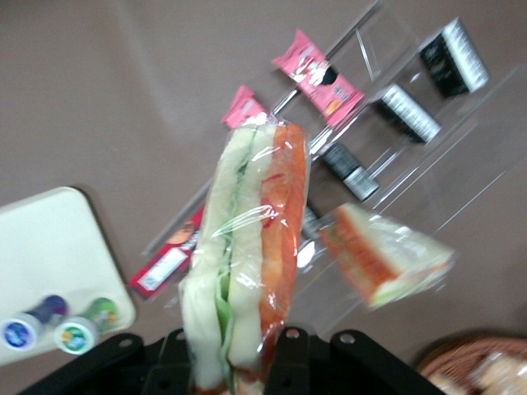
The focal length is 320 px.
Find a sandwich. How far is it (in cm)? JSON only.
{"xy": [247, 263], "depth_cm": 12.7}
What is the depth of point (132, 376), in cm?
8.1
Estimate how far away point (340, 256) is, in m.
0.32
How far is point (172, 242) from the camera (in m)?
0.42
